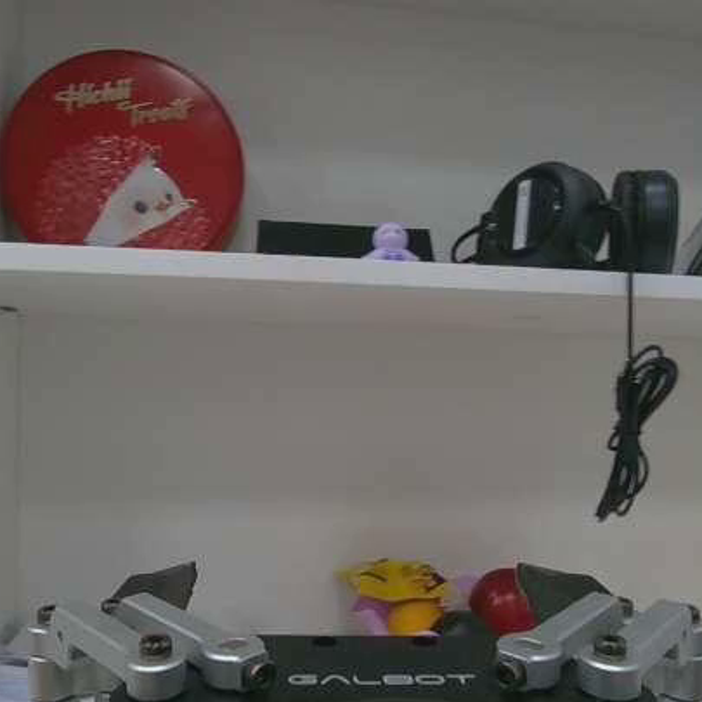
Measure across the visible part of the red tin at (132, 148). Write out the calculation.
Real span ≈ 21.4 cm
Edges: (1, 142), (241, 154)
Span in the image = √((241 - 1)² + (154 - 142)²) = 240 px
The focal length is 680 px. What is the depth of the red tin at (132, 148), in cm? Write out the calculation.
Depth = focal length × real span / span in the image = 680 × 21.4 / 240 = 60.6 cm
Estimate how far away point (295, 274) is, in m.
0.473
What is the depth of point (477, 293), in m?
0.509
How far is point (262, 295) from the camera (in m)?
0.533
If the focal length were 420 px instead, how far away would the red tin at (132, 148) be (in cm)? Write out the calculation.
Depth = focal length × real span / span in the image = 420 × 21.4 / 240 = 37.5 cm
